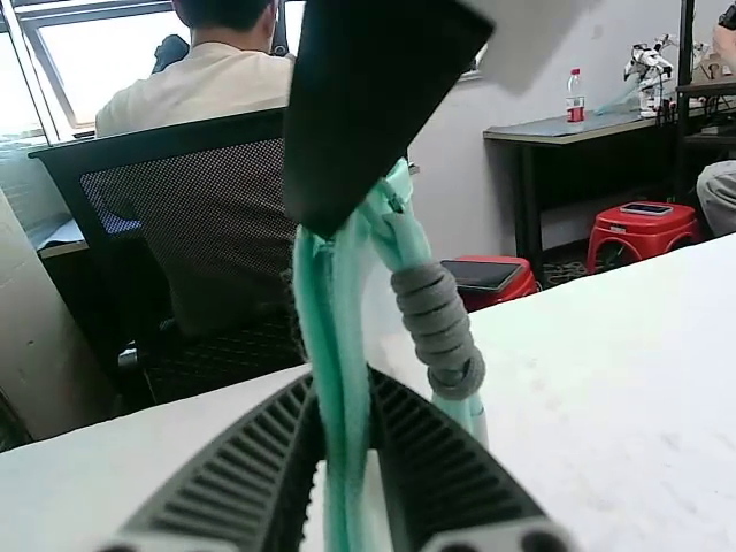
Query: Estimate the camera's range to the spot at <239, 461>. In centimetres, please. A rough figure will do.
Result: 9 cm
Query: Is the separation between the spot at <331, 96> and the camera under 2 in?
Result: no
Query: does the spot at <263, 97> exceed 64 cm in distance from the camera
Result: yes
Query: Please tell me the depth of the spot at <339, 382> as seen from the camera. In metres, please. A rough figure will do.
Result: 0.11 m
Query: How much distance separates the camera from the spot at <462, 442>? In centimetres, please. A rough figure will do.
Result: 10 cm
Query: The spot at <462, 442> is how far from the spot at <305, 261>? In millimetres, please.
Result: 50 mm
